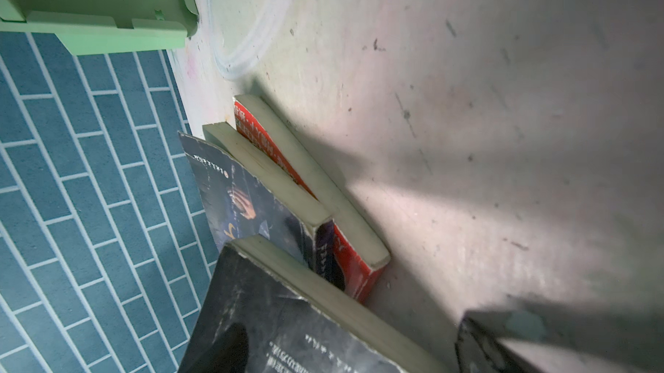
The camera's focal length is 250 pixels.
(1) i need the depth for the black book at 325,352
(Unit: cm) Roughly is fine.
Solution: Roughly 9 centimeters from the viewpoint.
